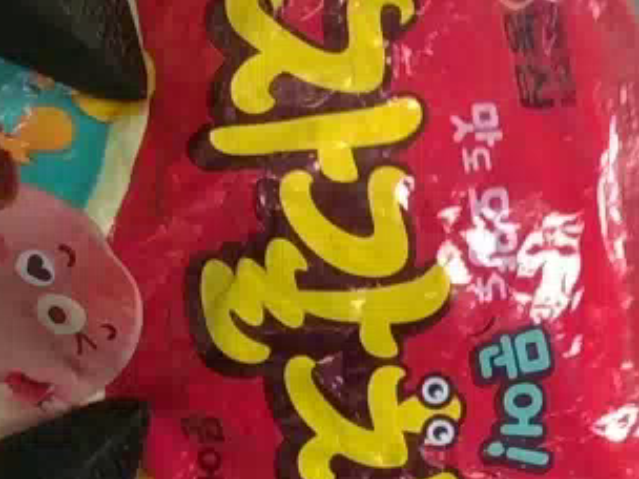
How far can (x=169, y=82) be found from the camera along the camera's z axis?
0.18m

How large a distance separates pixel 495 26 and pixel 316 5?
1.44 inches

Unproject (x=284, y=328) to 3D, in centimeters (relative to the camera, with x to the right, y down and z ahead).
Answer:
(-0.7, 1.8, 17.1)

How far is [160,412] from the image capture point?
179 millimetres

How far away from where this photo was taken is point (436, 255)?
0.16 meters

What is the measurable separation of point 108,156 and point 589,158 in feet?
0.32

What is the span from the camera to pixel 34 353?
0.18 metres

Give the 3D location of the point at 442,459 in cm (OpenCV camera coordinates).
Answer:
(2.5, 4.5, 16.5)

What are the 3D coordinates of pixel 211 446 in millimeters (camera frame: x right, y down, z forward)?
(-22, 43, 177)

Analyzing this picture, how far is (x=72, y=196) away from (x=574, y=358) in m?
0.11

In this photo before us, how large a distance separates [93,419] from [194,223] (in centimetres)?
4.2

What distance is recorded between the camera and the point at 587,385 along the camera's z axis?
15.8cm

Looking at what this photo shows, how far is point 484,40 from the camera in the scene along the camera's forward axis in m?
0.16

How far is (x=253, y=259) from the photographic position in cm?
17.1

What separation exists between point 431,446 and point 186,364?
53 mm

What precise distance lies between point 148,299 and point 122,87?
1.69 inches

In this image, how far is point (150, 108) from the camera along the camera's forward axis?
17.9cm

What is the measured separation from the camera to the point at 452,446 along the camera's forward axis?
0.17m
